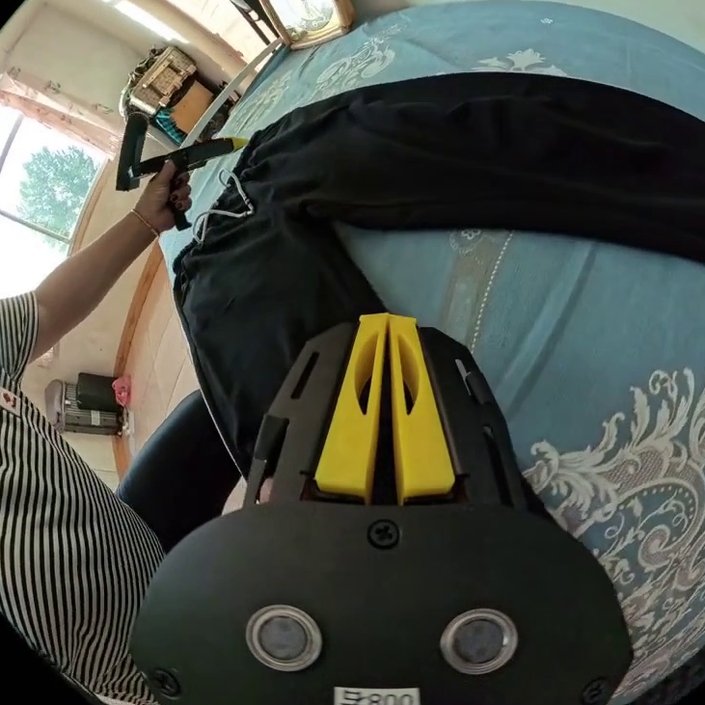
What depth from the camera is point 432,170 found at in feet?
0.682

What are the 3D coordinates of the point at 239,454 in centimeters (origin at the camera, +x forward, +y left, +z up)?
(29.1, 13.2, -11.8)

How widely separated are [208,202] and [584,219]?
0.687 metres

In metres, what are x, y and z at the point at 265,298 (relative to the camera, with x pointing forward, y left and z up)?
(0.308, 0.103, 0.062)

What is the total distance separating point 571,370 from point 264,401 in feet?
0.906

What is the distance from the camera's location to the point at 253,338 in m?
0.309

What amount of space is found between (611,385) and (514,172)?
0.182 meters

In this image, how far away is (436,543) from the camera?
45mm

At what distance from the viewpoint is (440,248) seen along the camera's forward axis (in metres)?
0.206

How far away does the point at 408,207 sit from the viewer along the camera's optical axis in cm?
21.8

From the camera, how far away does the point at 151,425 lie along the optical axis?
181.8 centimetres

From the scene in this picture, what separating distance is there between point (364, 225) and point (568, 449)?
0.832 ft

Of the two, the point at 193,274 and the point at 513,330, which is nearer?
the point at 513,330

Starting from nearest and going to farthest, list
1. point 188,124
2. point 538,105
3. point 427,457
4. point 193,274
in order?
1. point 427,457
2. point 538,105
3. point 193,274
4. point 188,124

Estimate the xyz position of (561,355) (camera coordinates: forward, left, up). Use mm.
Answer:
(145, -138, -5)

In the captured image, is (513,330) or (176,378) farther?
(176,378)

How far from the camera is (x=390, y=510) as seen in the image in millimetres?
51

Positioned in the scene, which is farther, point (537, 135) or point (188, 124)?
point (188, 124)

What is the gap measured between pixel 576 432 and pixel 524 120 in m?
0.268

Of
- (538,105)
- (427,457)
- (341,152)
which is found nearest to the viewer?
(427,457)

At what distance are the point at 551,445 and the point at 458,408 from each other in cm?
12.5

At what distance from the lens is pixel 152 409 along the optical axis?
183.8 centimetres

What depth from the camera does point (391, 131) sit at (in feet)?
0.788
